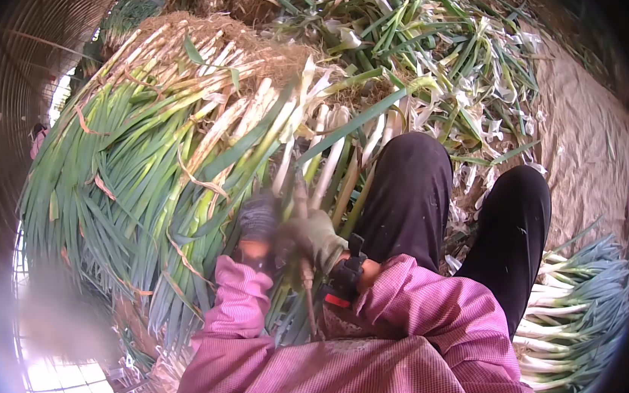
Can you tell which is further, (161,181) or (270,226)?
(161,181)

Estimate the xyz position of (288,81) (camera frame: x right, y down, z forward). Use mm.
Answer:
(-53, -257, 468)

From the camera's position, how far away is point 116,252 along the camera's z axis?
0.465 metres

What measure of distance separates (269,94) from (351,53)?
1.389 ft

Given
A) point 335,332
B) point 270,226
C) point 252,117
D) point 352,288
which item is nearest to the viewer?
point 352,288

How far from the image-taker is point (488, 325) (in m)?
0.192

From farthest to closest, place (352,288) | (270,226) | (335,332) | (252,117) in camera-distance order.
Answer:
(252,117) > (270,226) > (335,332) > (352,288)

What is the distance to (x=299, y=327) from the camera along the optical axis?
43.9 cm

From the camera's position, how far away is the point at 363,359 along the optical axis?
0.758 feet

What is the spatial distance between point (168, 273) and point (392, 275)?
0.486 m

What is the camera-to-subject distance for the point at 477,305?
0.724ft

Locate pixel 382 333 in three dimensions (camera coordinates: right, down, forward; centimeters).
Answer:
(10.3, 19.7, 28.5)

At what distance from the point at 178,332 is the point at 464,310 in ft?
2.223

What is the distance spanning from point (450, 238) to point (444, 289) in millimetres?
496

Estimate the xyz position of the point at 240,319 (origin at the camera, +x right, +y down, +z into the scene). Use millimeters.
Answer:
(-121, 207, 334)

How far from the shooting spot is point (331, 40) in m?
0.738

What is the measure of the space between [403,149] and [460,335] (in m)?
0.263

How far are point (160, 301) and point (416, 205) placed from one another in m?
0.652

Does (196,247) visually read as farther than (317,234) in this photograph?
Yes

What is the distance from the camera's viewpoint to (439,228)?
32.5cm

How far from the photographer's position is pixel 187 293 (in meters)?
0.471

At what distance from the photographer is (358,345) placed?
26.4 cm

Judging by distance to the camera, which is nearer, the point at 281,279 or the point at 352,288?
the point at 352,288
